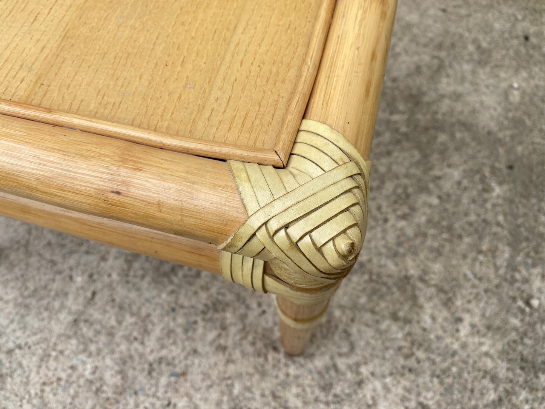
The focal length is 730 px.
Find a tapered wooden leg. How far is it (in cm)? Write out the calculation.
Position in the image: (298, 323)
Edges: (287, 352), (305, 305)
Size in pixels = √((305 - 287)² + (352 - 305)²) = 50 px
True size ≈ 4.3 cm
Depth = focal length · true size / size in pixels = 730 · 4.3 / 50 = 62.8 cm
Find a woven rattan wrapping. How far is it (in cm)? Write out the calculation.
Position in the image: (303, 215)
Edges: (267, 290), (339, 134)
Size in pixels = √((339 - 267)² + (290 - 134)²) = 172 px
True size ≈ 10.9 cm
Depth = focal length · true size / size in pixels = 730 · 10.9 / 172 = 46.3 cm
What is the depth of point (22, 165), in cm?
48.2
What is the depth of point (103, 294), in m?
0.736
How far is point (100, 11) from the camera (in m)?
0.555
